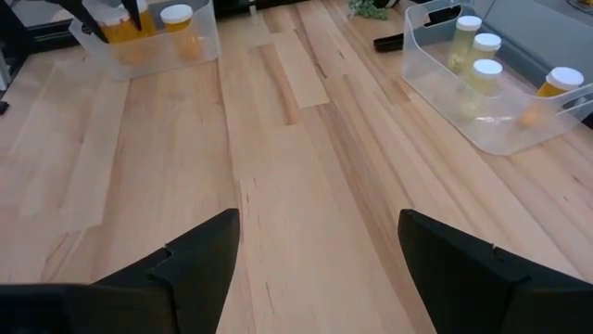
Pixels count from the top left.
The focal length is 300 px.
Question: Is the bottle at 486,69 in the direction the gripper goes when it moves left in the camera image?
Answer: No

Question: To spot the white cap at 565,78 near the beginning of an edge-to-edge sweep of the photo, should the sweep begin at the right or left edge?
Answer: Right

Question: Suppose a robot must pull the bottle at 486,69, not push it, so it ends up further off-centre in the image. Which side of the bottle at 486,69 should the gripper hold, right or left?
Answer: Right

